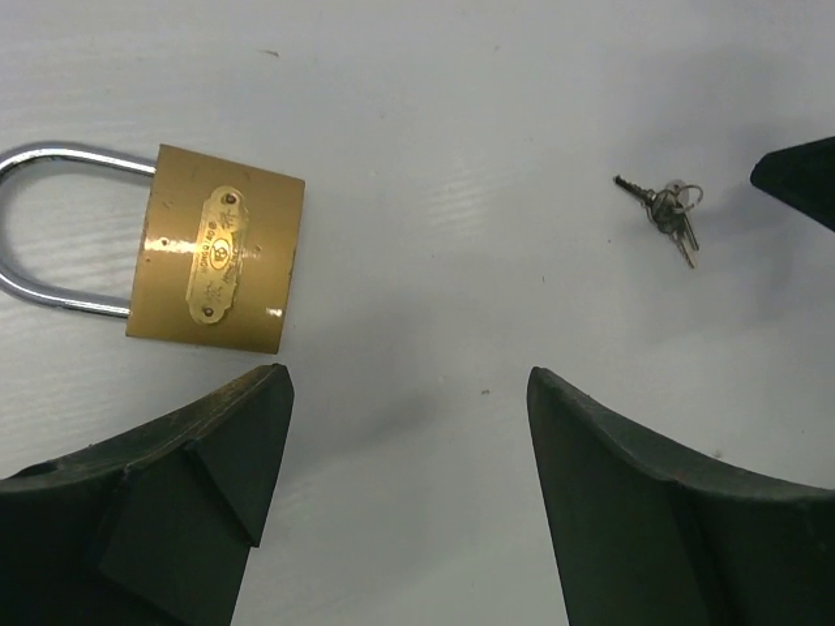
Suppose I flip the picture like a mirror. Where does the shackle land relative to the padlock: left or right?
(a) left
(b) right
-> b
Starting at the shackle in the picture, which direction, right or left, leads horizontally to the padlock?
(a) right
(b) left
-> a
